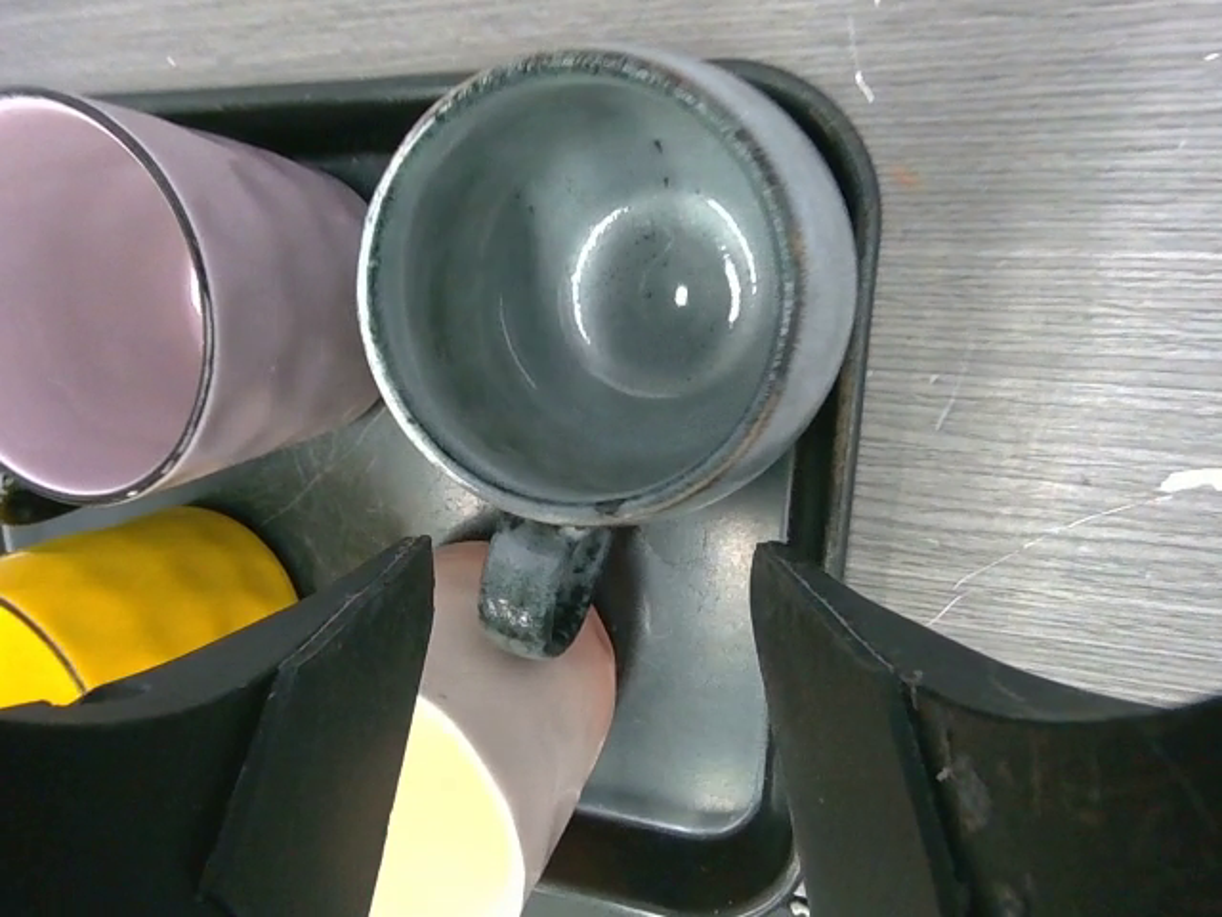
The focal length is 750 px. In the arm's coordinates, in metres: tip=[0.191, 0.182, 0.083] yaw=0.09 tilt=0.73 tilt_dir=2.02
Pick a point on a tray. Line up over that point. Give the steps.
Tray: pixel (680, 826)
Where the gripper would land: (670, 480)
Error right in the image: about 0.005 m
Error up in the image: about -0.117 m
Image right, in the arm's axes = (cos(yaw), sin(yaw)) = (cos(0.09), sin(0.09)) = (0.996, 0.090)
Image up, in the arm's axes = (-sin(yaw), cos(yaw)) = (-0.090, 0.996)
Move = error right * image right + error up * image up = 0.005 * (0.996, 0.090) + (-0.117) * (-0.090, 0.996) = (0.016, -0.116) m
Goal = tip + move = (0.191, 0.182) + (0.016, -0.116) = (0.207, 0.066) m
Length of the move = sqrt(0.016^2 + (-0.116)^2) = 0.117 m
Lined up already (within 0.02 m)? 0.117 >= 0.02, so no
